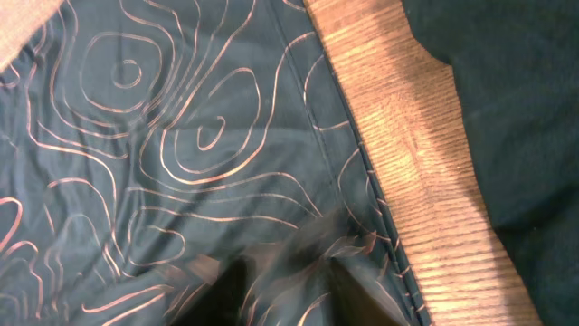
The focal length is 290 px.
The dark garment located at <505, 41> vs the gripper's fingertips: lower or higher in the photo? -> In the photo, the dark garment located at <505, 41> appears higher than the gripper's fingertips.
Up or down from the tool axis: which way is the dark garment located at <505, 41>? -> It's up.
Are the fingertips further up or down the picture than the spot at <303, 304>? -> In the picture, the fingertips appear further up.
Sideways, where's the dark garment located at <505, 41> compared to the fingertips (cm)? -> I'd say 8.5 cm right.
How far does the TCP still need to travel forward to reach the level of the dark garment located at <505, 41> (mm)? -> About 51 mm along the axis.
